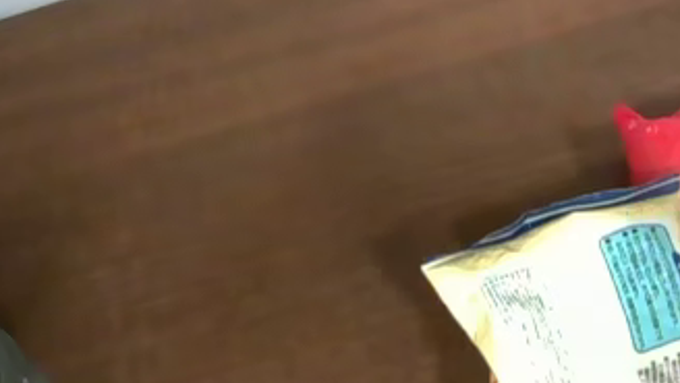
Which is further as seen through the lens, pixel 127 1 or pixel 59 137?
pixel 127 1

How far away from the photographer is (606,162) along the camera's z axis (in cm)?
38.7

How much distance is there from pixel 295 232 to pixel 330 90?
0.329 ft

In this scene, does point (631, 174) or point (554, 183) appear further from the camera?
point (554, 183)

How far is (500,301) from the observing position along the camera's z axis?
322 mm

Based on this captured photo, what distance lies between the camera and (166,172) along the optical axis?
1.440 feet

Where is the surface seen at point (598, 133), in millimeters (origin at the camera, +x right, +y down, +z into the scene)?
(152, -34, 396)

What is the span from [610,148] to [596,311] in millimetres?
119

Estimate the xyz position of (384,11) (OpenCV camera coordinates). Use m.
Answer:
(0.030, -0.120, 0.462)

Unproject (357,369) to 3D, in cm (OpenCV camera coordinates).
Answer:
(1.0, 9.8, 36.2)

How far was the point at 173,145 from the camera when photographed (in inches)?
17.59

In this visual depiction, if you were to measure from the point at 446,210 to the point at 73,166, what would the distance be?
248 mm

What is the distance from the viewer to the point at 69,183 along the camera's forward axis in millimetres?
449

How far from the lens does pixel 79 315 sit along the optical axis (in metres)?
0.406

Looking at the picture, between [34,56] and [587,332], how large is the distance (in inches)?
16.59

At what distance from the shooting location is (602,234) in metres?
0.326

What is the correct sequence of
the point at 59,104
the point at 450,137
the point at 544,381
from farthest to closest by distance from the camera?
1. the point at 59,104
2. the point at 450,137
3. the point at 544,381

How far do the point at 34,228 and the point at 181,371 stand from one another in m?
0.145

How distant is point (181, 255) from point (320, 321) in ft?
0.321

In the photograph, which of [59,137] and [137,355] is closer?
[137,355]

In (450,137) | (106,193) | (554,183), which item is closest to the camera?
(554,183)

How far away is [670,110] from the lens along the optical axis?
1.292ft

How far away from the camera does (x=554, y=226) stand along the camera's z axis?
332 millimetres
